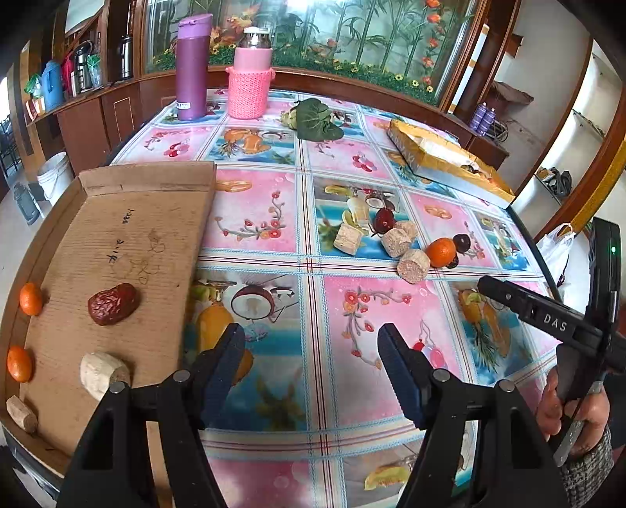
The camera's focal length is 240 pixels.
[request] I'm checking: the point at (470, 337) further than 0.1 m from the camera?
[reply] yes
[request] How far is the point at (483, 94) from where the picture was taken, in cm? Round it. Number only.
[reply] 96
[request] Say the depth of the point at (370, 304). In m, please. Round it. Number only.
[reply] 0.20
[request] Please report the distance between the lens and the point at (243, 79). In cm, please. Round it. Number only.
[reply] 31
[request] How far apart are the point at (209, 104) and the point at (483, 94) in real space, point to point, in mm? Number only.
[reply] 1630
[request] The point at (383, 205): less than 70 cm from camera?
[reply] yes
